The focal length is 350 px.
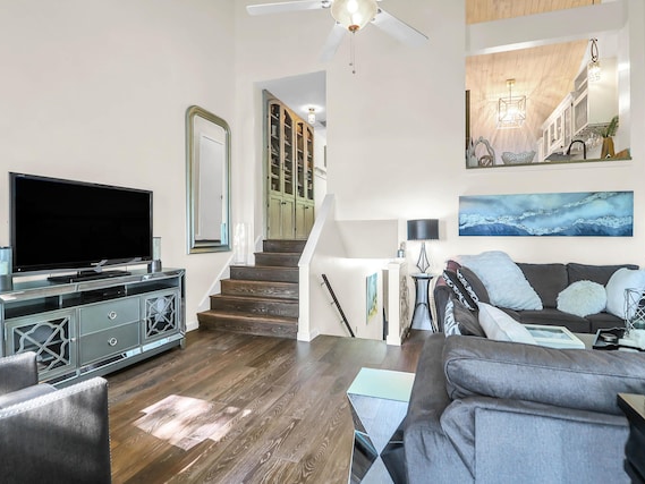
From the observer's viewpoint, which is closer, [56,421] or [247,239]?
[56,421]

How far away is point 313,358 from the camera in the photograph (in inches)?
124

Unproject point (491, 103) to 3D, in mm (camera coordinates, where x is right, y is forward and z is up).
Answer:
(3322, 6746, 2715)

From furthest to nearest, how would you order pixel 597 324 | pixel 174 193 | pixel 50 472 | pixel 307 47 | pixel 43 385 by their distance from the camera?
1. pixel 307 47
2. pixel 174 193
3. pixel 597 324
4. pixel 43 385
5. pixel 50 472

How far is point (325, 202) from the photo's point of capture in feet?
15.8

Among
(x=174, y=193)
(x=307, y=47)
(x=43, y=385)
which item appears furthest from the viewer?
(x=307, y=47)

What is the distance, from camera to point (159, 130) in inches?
150

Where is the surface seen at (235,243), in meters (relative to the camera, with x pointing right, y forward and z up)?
(-1.23, 4.98, -0.02)

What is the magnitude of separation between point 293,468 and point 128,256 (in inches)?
96.0

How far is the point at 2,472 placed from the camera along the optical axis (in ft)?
3.55

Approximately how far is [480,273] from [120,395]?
3151 mm

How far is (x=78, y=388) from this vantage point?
1.29m

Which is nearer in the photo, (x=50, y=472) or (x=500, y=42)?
(x=50, y=472)

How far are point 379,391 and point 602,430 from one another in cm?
63

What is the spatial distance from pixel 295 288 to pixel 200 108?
249 centimetres

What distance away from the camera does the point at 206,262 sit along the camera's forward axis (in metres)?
4.47

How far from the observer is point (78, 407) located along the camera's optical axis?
4.19 feet

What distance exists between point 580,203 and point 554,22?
2161 mm

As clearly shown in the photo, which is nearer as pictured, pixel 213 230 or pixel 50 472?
pixel 50 472

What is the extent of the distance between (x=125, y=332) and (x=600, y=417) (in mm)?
3114

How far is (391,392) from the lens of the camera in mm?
1222

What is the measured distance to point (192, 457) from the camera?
1.79 m

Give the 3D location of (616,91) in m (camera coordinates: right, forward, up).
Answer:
(3.57, 4.13, 1.83)
